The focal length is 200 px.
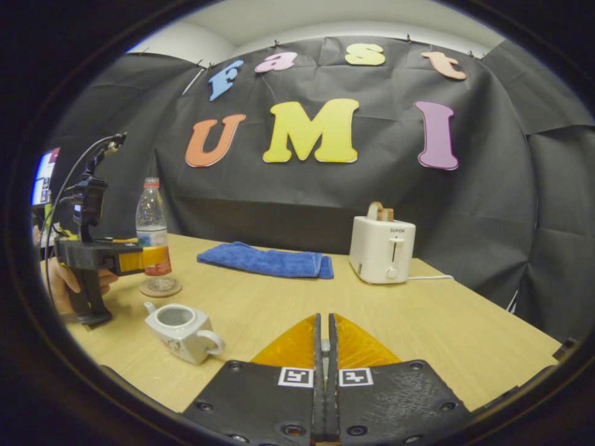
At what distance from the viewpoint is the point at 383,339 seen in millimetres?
209

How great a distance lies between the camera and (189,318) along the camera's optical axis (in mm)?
182

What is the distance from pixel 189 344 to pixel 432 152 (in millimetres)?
811

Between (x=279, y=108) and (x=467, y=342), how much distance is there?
999 millimetres

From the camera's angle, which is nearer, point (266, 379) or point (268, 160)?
point (266, 379)

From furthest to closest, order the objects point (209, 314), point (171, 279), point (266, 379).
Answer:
point (171, 279)
point (209, 314)
point (266, 379)

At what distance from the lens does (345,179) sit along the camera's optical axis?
26.60 inches

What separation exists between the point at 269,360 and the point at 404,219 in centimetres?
67.4

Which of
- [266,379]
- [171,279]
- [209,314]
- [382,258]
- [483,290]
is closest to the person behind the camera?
[266,379]

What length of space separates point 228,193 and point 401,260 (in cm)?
70.5

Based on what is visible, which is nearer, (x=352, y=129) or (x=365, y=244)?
(x=365, y=244)

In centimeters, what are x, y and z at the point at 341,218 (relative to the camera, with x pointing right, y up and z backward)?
(15.3, 2.1, -69.4)

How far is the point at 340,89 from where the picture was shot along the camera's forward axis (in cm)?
66.0

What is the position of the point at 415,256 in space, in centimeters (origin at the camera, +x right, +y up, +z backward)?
(42.4, -13.1, -63.8)

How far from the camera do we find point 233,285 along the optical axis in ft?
1.289

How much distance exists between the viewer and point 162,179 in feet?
3.013

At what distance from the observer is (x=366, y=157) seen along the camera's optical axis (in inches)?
25.33

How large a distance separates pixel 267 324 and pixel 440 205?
66.4 cm

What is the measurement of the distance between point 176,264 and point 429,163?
0.862 m

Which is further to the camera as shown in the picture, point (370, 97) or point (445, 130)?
point (370, 97)

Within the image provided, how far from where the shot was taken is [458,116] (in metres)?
0.488

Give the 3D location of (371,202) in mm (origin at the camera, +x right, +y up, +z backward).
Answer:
(247, 84, -654)

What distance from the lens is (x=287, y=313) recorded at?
0.293m
